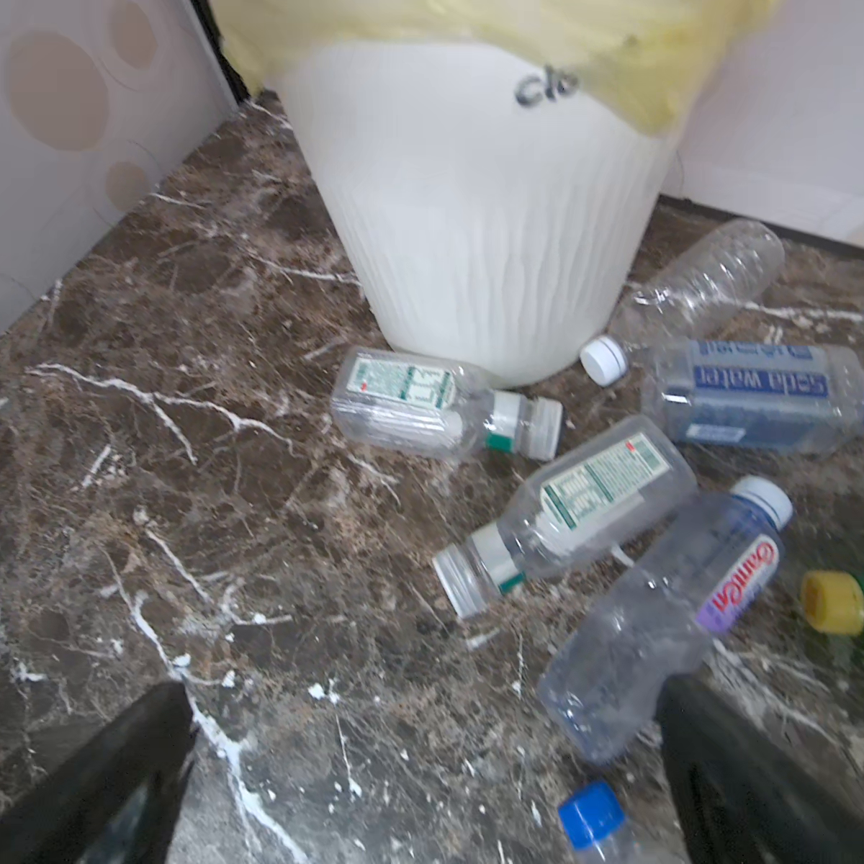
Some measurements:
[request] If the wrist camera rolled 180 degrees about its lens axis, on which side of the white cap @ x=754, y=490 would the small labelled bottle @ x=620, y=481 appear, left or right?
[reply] Right
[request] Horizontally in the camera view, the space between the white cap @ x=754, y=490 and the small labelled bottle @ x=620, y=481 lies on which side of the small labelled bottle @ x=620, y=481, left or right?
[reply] Right
